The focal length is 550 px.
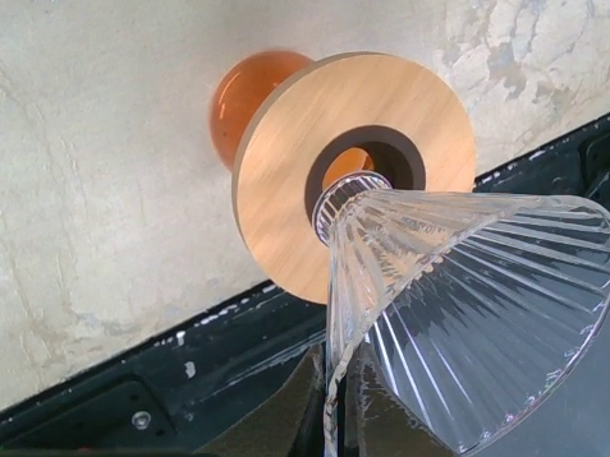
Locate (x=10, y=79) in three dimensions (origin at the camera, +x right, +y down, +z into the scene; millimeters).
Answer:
(-156, -79, 321)

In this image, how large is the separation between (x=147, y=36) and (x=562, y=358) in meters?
0.28

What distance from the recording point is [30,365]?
385mm

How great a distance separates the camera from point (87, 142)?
0.34m

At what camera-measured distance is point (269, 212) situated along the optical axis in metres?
0.24

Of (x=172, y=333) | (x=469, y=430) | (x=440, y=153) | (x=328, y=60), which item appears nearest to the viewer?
(x=469, y=430)

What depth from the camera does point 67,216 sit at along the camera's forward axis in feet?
1.17

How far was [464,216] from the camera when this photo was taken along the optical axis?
138 millimetres

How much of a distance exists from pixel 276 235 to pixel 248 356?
0.21 metres

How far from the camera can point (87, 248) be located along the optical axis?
0.37 meters

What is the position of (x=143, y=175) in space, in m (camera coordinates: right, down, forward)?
(-0.100, -0.033, 0.362)

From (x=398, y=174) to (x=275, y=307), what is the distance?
19.8 centimetres

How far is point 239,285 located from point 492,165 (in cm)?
22.9

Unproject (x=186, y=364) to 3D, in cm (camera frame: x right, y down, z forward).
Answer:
(-8.8, 10.3, 42.0)

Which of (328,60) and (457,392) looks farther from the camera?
(328,60)

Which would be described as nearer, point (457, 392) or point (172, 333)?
point (457, 392)

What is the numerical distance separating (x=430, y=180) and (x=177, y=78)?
173 mm

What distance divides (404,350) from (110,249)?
0.838 ft

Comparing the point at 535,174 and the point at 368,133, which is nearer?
the point at 368,133

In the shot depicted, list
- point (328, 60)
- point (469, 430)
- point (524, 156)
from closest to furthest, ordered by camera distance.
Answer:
1. point (469, 430)
2. point (328, 60)
3. point (524, 156)

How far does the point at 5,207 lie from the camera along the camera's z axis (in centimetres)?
34.4

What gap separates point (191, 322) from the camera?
41.2 centimetres

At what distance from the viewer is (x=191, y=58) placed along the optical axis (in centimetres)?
34.6
